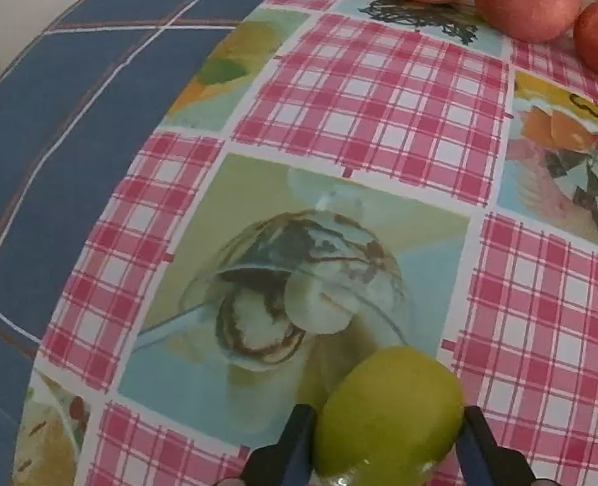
- Does the green fruit at (389, 424) lie farther from the camera than point (550, 311)?
- no
- In three-dimensional space, how far apart are the green fruit at (389, 424) and point (197, 254), in cm? Answer in a sentence.
- Measured point to point, the green fruit at (389, 424) and point (197, 254) are 10 cm apart.
- How far back from the lens is point (197, 254), in cm? Answer in a sentence.
- The depth of point (197, 254) is 15 cm.
- How far is point (434, 308) from where the picture was taken, in cm? Answer in a sentence.
- The distance from the camera to point (434, 308) is 13 cm.
- What's the depth to point (516, 226), in cm? Answer in a sentence.
- Relative to the camera, point (516, 226) sits at a depth of 14 cm.
